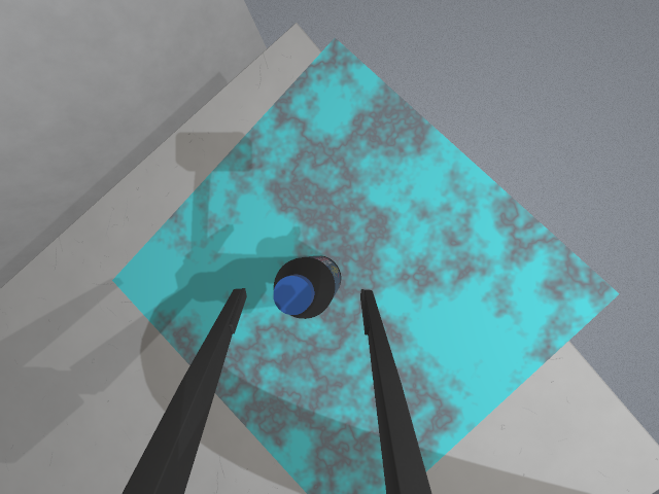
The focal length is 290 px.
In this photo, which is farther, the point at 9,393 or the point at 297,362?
the point at 9,393

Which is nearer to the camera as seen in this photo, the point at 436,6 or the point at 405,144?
the point at 405,144

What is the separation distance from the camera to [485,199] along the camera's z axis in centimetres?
34.6

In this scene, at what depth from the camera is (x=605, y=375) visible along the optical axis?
1049 mm

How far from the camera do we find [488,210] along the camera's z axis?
13.60 inches

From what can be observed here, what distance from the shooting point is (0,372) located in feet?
1.354

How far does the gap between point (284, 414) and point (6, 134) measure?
2.075 ft

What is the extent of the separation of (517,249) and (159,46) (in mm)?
670

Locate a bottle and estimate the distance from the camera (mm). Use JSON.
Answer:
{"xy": [301, 289], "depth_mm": 224}

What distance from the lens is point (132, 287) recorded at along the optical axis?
393 mm

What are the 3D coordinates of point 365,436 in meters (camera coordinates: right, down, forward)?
(0.043, 0.231, 0.358)

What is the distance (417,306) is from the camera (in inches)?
13.89

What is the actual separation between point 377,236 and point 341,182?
80mm

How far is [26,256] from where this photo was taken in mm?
745

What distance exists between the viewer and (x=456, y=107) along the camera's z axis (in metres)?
1.114

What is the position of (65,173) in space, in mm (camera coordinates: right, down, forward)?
(-557, -155, 622)

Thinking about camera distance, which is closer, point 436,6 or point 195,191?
point 195,191

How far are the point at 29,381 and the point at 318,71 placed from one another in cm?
57.2
